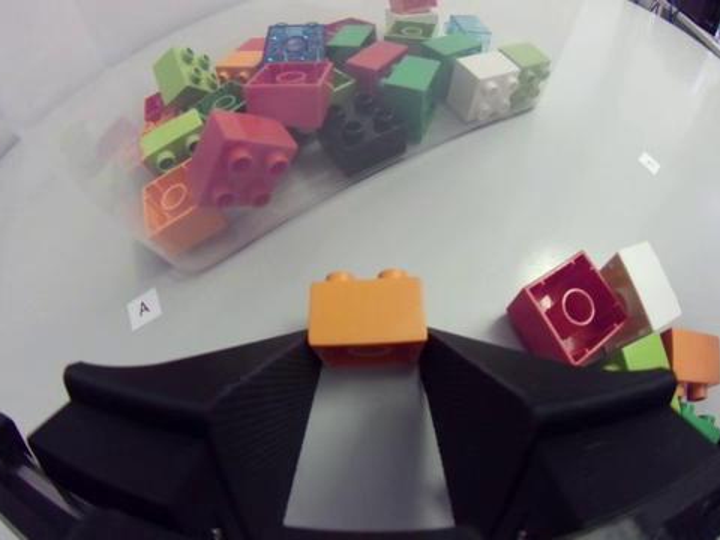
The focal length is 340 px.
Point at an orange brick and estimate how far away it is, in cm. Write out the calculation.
Location: (371, 312)
Opposite edges: (308, 317), (423, 317)
Apparent size = 423 - 308 = 115 px
Real size ≈ 3.2 cm
Distance = focal length × real size / apparent size = 340 × 3.2 / 115 = 9.5 cm
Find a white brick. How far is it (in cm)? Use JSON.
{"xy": [642, 285], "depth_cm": 8.8}
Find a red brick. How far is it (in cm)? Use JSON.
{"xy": [573, 306], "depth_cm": 10.1}
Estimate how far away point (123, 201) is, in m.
0.09
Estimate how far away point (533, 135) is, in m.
0.17
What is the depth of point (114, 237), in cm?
14.8
